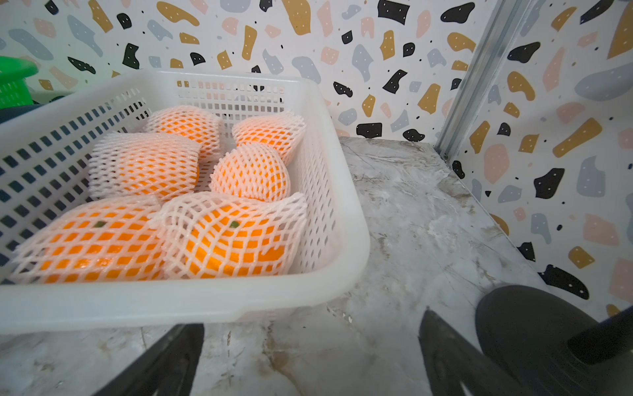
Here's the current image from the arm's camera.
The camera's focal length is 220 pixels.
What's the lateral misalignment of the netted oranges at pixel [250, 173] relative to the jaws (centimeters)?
Left 6.5 cm.
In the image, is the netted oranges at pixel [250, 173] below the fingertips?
No.
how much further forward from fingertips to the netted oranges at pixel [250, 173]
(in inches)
5.8 in.
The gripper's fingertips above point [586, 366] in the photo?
Yes.
